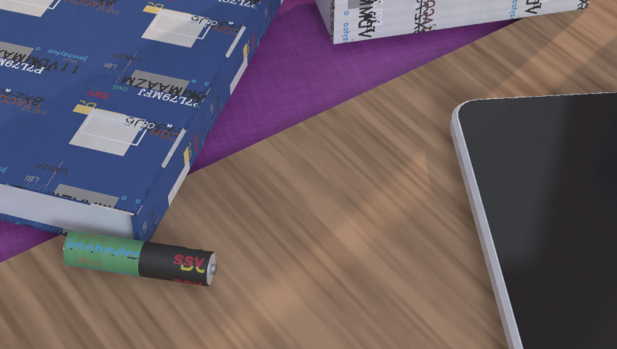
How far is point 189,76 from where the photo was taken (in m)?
0.376

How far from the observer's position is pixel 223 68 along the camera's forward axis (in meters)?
0.382

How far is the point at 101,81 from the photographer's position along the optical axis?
1.225 ft

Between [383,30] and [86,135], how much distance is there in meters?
0.124

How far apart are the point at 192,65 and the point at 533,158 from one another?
0.385 ft

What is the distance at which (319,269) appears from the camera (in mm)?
339

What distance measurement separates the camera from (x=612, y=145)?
0.368 meters

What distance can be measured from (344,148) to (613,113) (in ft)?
0.300

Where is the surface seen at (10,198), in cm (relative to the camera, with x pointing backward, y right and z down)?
(-34.7, -9.2, 0.8)

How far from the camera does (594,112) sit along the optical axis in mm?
380

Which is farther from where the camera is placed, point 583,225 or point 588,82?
point 588,82

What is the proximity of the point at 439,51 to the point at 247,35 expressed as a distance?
0.073 m

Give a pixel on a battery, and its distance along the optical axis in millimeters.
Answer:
(140,258), 329 millimeters

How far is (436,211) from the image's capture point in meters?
0.357

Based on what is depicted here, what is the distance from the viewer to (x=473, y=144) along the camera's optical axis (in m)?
0.368

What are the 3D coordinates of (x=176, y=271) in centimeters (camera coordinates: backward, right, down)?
(-32.8, -3.8, 2.8)

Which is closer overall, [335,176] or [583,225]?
[583,225]
